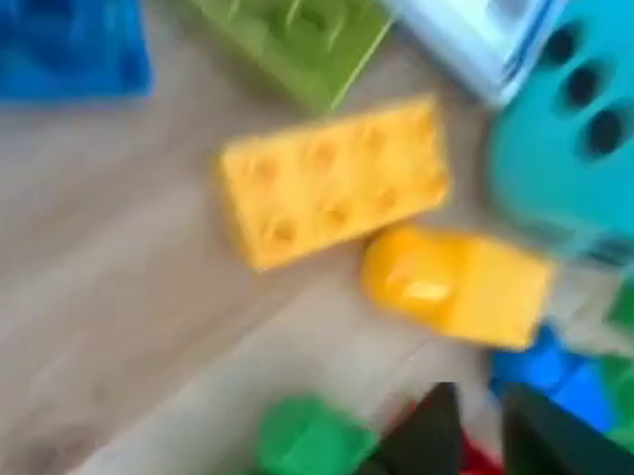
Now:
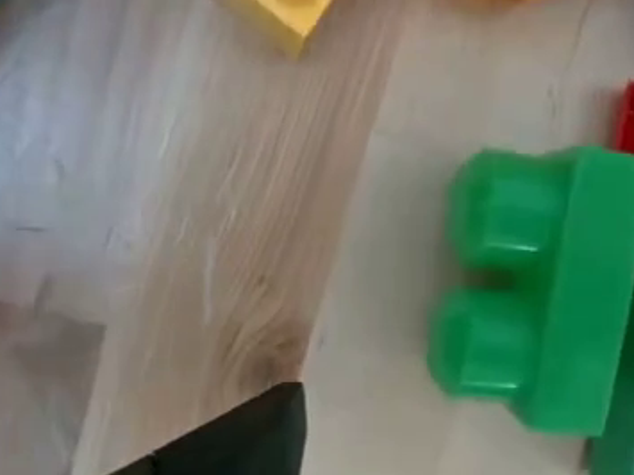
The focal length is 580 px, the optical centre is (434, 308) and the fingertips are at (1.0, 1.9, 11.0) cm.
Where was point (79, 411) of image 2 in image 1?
out of view
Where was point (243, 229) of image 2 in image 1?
[113, 346]
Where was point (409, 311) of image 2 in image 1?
[188, 470]
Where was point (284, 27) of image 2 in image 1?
[252, 253]
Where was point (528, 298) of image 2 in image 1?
out of view
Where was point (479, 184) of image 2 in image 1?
[301, 420]
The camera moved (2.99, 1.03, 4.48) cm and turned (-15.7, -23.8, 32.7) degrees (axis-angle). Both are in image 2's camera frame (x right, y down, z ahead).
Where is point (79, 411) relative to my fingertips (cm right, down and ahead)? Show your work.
Match in image 1: out of view, so can't triangulate
Depth ≈ 12.7 cm
Right of the camera = (x - centre x) × depth / focal length = (79 - 434) × 12.7 / 580 = -7.8 cm
Down from the camera = (y - centre y) × depth / focal length = (411 - 308) × 12.7 / 580 = 2.3 cm
Offset = (right, down, depth) - fingertips = (-7.8, 2.3, 12.7) - (1.0, 1.9, 11.0) = (-8.8, 0.4, 1.7) cm
Would closing now pinch that exact spot? no
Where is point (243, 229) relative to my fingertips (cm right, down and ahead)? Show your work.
Match in image 1: (113, 346)
Lens distortion: small
Without the rotation = (113, 346) rotated by (15.7, 23.8, -32.7) degrees = (392, 282)
Parallax in x = 392 - 243 = 149 px
Pixels from centre = 392 - 434 = -42 px
Depth = (focal length × move right - pixels from centre × move ahead) / parallax = (580 × 2.99 - (-42) × 4.48) / 149 = (1734.2 - (-188.16)) / 149 = 1922.36 / 149 = 12.9 cm
Right of the camera = (x - centre x) × depth / focal length = (243 - 434) × 12.9 / 580 = -4.2 cm
Down from the camera = (y - centre y) × depth / focal length = (229 - 308) × 12.9 / 580 = -1.8 cm
Offset = (right, down, depth) - fingertips = (-4.2, -1.8, 12.9) - (1.0, 1.9, 11.0) = (-5.2, -3.7, 1.9) cm
Would closing now pinch that exact spot? no
